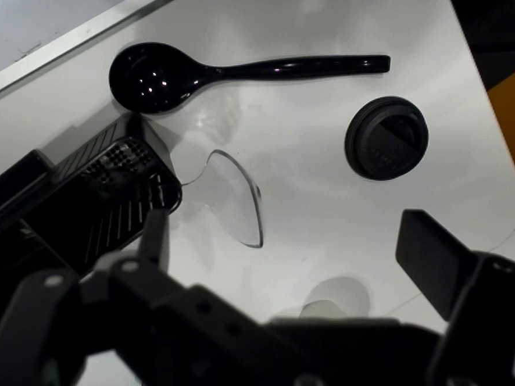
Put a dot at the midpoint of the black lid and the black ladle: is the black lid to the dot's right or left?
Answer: right
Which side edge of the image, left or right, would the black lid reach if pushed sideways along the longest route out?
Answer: left
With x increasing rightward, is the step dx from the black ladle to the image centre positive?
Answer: yes
